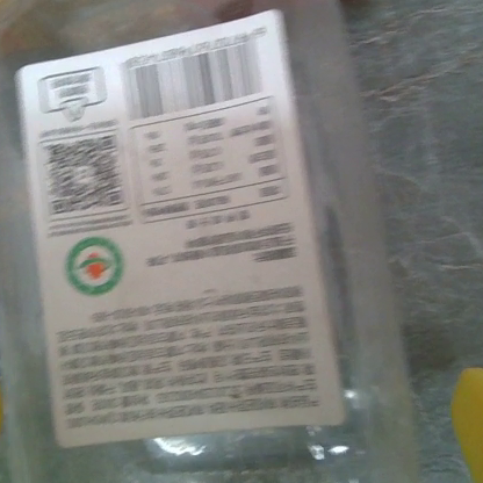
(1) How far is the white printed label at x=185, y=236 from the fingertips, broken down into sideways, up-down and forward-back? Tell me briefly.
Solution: Shift 0.008 m left, 0.028 m up and 0.015 m forward.
